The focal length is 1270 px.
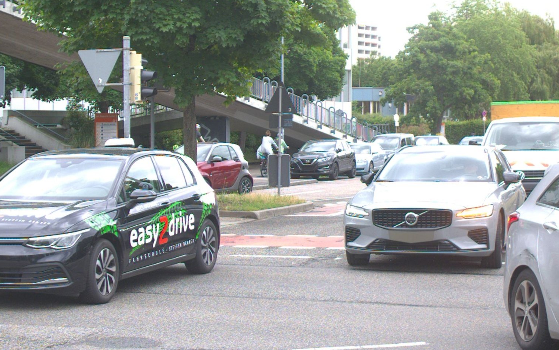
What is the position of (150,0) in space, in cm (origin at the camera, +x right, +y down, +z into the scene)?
(-239, -321, 2352)

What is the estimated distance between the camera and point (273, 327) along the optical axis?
1068cm

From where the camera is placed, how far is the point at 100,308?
38.7 feet

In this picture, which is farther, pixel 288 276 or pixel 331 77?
pixel 331 77

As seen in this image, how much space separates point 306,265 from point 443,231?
1.96 meters

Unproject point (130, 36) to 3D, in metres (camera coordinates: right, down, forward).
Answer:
(-2.99, -2.76, 25.42)

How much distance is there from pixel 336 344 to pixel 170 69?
15.9 meters

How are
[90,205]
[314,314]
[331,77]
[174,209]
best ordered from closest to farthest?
[314,314], [90,205], [174,209], [331,77]

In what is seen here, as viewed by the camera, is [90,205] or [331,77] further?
[331,77]

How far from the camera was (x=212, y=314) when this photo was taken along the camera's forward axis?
1135 centimetres

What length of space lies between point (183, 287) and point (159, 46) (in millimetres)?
12575

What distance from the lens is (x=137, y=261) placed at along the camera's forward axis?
487 inches

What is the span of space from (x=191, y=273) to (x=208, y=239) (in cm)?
65

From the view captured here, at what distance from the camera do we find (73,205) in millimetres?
12305

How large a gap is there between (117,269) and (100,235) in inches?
16.9

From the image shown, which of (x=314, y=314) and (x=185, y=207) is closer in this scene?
(x=314, y=314)

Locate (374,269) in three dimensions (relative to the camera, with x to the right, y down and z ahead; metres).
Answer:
(1.14, 1.13, 15.33)

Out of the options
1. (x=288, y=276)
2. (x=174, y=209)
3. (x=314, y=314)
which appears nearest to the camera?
(x=314, y=314)

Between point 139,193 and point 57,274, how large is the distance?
1514mm

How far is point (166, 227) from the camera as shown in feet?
42.8

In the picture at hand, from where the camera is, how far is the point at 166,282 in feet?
45.8

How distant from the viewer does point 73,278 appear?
1164 centimetres

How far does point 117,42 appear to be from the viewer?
25829 millimetres
